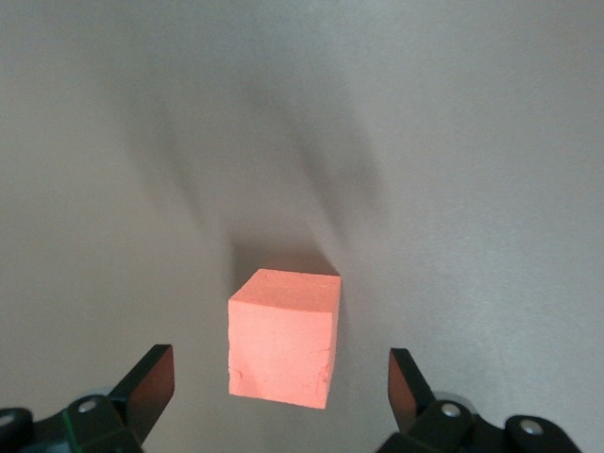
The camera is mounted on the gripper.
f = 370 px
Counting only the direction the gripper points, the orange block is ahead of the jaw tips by 3.8 centimeters.
